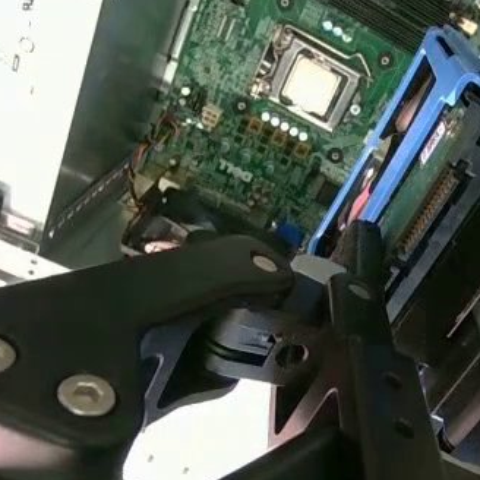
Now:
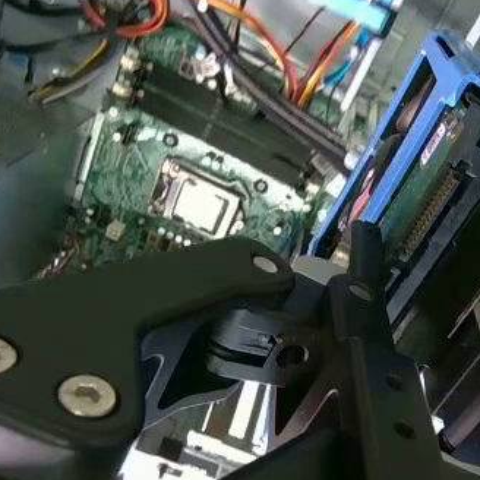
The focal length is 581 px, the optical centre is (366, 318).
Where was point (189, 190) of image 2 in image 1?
[302, 65]
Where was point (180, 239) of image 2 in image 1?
[286, 127]
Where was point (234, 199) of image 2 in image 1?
[354, 76]
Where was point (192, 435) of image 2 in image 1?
hidden
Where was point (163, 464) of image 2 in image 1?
hidden
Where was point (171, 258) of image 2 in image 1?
on the gripper
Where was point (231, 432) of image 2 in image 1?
hidden
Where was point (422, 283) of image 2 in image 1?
moved
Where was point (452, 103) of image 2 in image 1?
moved
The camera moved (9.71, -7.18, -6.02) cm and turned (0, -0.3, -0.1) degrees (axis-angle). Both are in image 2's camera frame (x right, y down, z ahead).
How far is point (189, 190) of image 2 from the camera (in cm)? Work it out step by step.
In image 1: (302, 65)
Lens distortion: small
Corrected for the turn = (302, 65) rotated by (0, 0.3, 0.1) degrees = (306, 65)
Disparity in y = 65 - 190 = -125 px
Pixels from centre = 65 - 318 = -253 px
Depth = (focal length × move down - pixels from centre × move ahead) / disparity = (581 × (-7.18) - (-253) × (-6.02)) / (-125) = (-4171.58 - 1523.06) / (-125) = -5694.64 / (-125) = 45.6 cm
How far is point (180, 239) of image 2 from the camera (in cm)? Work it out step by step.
In image 1: (286, 127)
Lens distortion: small
Corrected for the turn = (286, 127) rotated by (0, 0.3, 0.1) degrees = (289, 127)
Disparity in y = 127 - 239 = -112 px
Pixels from centre = 127 - 318 = -191 px
Depth = (focal length × move down - pixels from centre × move ahead) / disparity = (581 × (-7.18) - (-191) × (-6.02)) / (-112) = (-4171.58 - 1149.82) / (-112) = -5321.4 / (-112) = 47.5 cm
